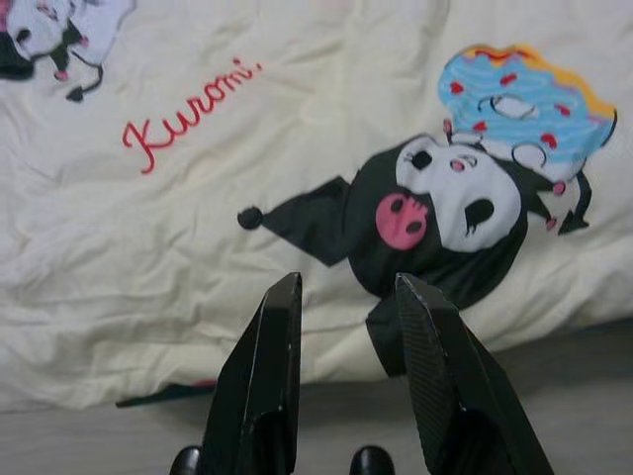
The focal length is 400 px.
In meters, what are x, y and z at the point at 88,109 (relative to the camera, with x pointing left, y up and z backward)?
(0.207, 0.115, -0.365)

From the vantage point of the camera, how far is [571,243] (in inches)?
12.24

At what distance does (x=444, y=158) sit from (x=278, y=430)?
0.923 ft

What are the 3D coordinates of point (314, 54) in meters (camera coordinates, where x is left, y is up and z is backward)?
(0.004, 0.170, -0.380)

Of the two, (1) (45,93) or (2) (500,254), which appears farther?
(1) (45,93)

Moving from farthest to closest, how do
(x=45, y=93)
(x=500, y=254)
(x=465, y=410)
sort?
(x=45, y=93) → (x=500, y=254) → (x=465, y=410)

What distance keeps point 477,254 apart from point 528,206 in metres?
0.051

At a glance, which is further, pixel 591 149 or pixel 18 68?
pixel 18 68

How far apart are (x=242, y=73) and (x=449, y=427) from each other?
36.2 cm

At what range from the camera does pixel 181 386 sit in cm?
33.3

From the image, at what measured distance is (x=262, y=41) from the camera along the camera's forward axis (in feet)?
1.265

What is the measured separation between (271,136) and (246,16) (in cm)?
14.5

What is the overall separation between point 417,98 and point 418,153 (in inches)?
2.47

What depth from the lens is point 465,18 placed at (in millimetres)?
377

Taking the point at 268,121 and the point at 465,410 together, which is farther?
the point at 268,121

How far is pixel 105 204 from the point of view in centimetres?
32.8

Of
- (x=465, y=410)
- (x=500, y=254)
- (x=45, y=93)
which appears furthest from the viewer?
(x=45, y=93)

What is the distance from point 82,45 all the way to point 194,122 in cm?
15.0

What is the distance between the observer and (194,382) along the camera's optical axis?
0.326 m

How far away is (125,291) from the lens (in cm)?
32.1

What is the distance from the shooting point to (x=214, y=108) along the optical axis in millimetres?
353

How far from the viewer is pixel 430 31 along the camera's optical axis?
1.227 ft

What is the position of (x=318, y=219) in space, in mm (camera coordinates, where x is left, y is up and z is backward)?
(-1, 13, -308)
